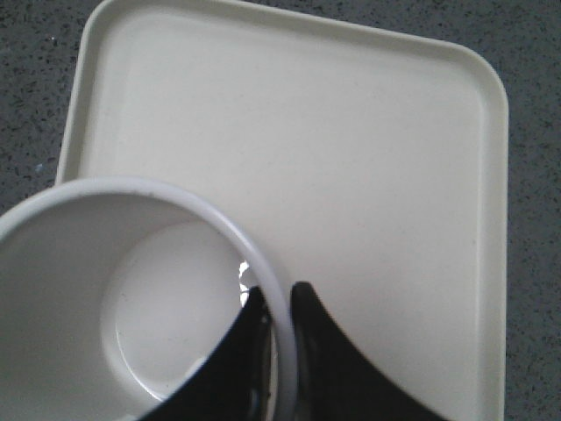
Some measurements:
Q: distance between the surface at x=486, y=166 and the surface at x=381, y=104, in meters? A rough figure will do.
Around 0.07 meters.

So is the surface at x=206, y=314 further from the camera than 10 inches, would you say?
No.

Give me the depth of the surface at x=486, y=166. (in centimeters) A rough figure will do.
Around 24 centimeters.

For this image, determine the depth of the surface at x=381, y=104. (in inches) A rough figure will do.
Around 9 inches.

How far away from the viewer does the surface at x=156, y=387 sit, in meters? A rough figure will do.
Around 0.16 meters.

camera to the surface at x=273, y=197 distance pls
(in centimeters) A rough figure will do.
Around 22 centimeters.

